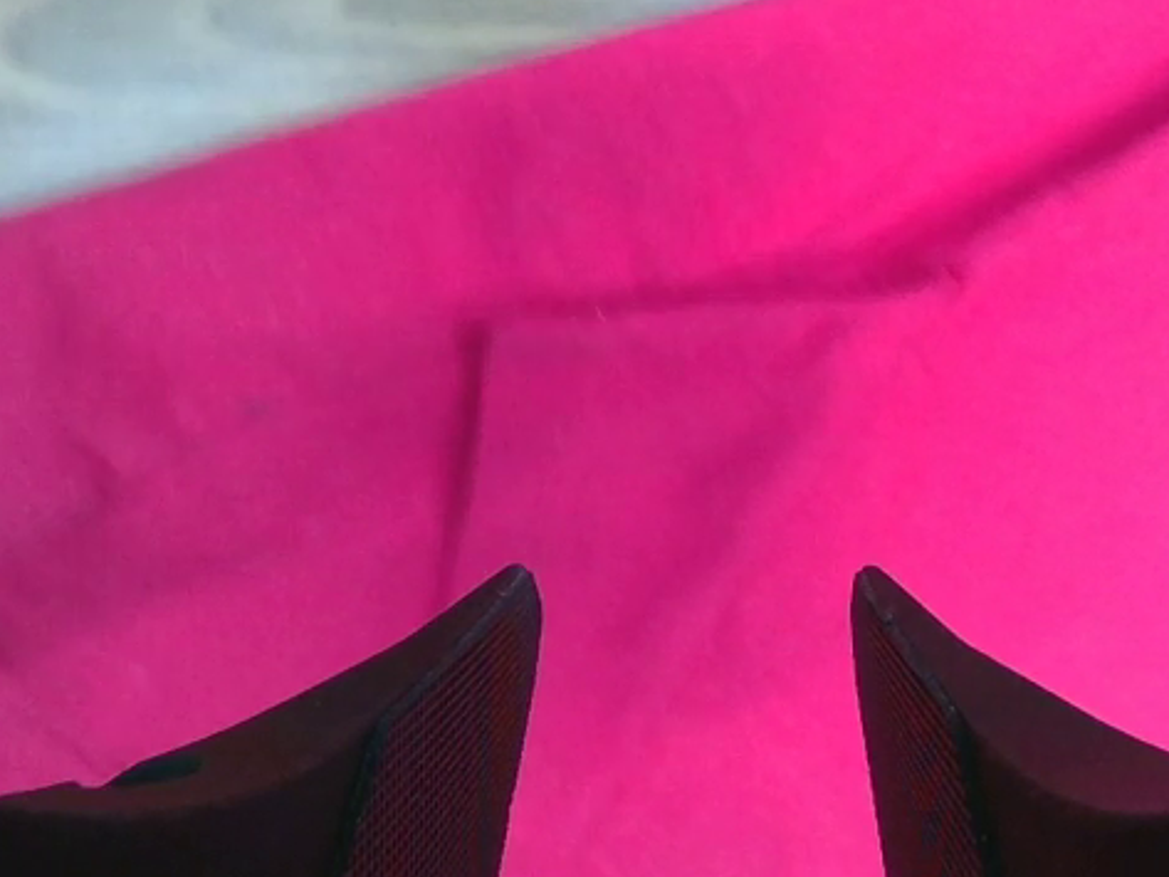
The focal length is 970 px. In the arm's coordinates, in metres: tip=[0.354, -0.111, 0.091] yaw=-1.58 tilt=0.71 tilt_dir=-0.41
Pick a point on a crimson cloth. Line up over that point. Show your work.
Crimson cloth: pixel (1046, 268)
Where the gripper would land: (600, 483)
Error right in the picture: about 0.115 m
Error up in the picture: about 0.045 m
Picture right, in the arm's axes = (cos(yaw), sin(yaw)) = (cos(-1.58), sin(-1.58)) = (-0.009, -1.000)
Picture up, in the arm's axes = (-sin(yaw), cos(yaw)) = (1.000, -0.009)
Move = error right * picture right + error up * picture up = 0.115 * (-0.009, -1.000) + 0.045 * (1.000, -0.009) = (0.044, -0.115) m
Target = tip + move = (0.354, -0.111) + (0.044, -0.115) = (0.398, -0.226) m
Distance to move = sqrt(0.044^2 + (-0.115)^2) = 0.123 m
Lined up to begin with (within 0.02 m)? 0.123 >= 0.02, so no
